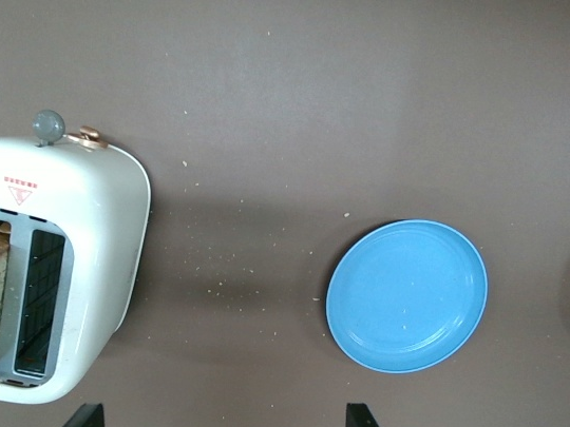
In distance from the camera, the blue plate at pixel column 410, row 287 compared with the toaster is farther.
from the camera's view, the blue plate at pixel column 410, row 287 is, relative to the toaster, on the right.
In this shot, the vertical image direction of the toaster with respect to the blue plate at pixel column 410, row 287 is up.
